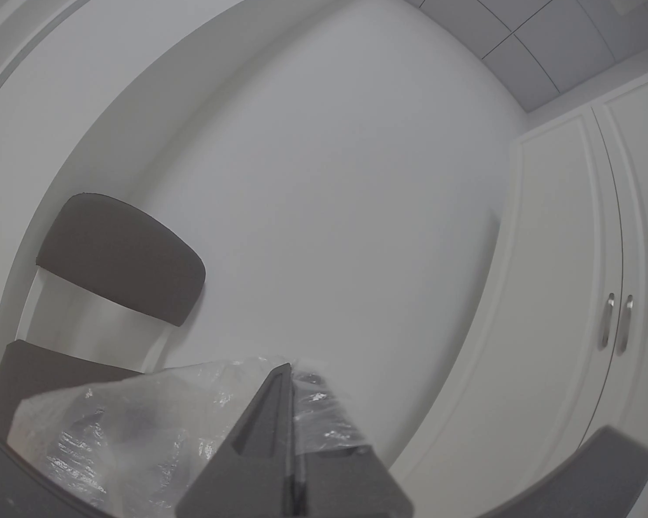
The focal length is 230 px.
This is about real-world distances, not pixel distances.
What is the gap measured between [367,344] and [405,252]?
1.121 ft

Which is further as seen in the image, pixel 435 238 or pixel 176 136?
pixel 435 238

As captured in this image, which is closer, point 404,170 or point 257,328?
point 257,328

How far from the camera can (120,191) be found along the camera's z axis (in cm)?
45.4

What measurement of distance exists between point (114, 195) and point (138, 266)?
0.259 m

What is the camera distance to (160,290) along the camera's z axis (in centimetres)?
44.2

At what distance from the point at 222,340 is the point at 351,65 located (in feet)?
3.812

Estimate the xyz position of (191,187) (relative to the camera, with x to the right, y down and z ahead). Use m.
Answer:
(-0.384, -0.213, 0.575)

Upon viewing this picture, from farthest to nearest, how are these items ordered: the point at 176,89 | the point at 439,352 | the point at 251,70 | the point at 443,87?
the point at 443,87 > the point at 439,352 > the point at 251,70 > the point at 176,89

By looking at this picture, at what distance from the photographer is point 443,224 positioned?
2.825 ft

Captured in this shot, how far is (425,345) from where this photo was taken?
80.7 centimetres

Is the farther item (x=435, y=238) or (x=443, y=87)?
(x=443, y=87)

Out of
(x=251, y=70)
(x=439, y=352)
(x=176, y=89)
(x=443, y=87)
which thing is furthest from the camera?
(x=443, y=87)

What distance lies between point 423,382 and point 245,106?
1204 mm

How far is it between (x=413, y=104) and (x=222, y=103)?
80.8cm

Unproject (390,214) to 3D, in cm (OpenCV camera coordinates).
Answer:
(23.3, -15.5, 77.9)

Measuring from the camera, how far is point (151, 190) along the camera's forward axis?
53.4cm

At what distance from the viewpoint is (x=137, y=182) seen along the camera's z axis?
510 millimetres

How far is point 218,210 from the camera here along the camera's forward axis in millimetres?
598

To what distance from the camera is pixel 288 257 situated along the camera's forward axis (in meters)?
0.658

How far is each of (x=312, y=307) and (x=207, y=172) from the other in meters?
0.518

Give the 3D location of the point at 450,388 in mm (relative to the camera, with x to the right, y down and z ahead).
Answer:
(357, 355, 540)

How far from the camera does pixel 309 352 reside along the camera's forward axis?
665mm
